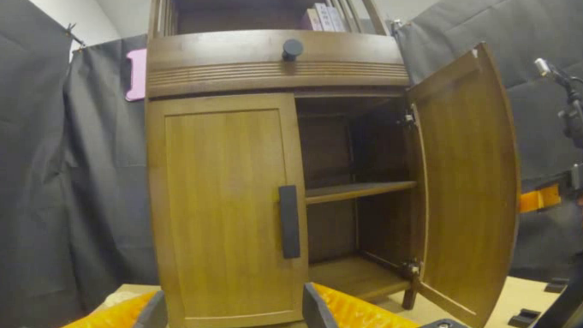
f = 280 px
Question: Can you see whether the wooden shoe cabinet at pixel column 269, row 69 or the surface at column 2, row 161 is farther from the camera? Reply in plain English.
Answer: In this photo, of the wooden shoe cabinet at pixel column 269, row 69 and the surface at column 2, row 161, the more distant one is the surface at column 2, row 161.

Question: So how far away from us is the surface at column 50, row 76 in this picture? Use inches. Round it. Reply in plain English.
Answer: Measured from the camera, the surface at column 50, row 76 is 35 inches away.

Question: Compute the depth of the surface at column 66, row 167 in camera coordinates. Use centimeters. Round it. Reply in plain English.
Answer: The range from the camera to the surface at column 66, row 167 is 92 centimeters.

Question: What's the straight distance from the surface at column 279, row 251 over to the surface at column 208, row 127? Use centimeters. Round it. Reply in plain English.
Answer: A straight line from the surface at column 279, row 251 to the surface at column 208, row 127 would be 27 centimeters long.

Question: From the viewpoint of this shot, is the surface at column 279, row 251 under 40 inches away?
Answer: Yep

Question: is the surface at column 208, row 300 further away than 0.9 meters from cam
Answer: Nope

